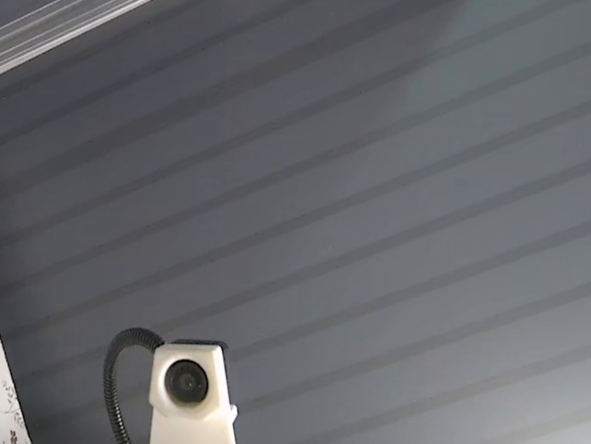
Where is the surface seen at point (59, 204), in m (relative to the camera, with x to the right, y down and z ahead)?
(-0.300, -0.022, 0.730)

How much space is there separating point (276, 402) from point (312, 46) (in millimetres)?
399

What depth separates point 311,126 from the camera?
76.1 cm

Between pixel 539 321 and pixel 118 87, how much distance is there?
53.9cm

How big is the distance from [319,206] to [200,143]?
0.16m

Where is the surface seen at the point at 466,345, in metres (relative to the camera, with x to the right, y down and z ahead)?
(0.173, 0.128, 0.749)

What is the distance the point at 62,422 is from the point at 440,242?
48.8cm

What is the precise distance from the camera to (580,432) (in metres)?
0.75

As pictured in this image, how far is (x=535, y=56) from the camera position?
78.5 cm

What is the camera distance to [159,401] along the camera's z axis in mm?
286

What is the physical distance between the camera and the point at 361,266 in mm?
750

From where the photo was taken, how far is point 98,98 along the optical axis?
746 millimetres

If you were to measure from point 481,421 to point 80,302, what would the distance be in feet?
1.53

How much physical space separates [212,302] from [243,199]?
12.2 centimetres

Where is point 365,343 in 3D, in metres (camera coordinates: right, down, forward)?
(0.070, 0.130, 0.742)

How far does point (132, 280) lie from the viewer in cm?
72.8

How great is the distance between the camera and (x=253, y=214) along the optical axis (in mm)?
746

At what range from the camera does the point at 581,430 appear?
74.9cm
